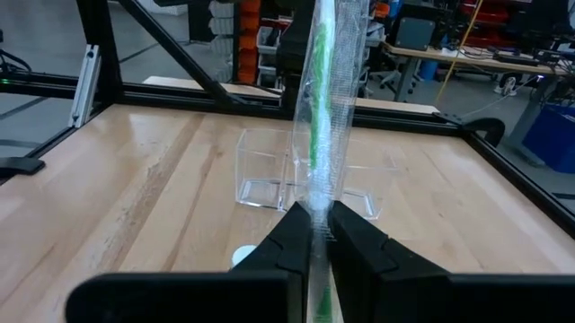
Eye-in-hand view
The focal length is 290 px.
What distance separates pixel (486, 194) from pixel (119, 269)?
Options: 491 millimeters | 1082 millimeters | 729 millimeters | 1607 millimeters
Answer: 491 millimeters
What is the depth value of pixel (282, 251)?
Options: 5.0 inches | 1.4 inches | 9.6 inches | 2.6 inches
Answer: 2.6 inches
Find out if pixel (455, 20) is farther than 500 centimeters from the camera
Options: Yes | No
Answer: No
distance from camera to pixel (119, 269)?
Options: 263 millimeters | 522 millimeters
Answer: 263 millimeters
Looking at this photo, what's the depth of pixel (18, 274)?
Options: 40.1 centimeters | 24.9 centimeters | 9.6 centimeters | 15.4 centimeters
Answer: 24.9 centimeters
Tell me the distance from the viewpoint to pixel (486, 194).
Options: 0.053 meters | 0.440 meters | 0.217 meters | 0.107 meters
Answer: 0.440 meters
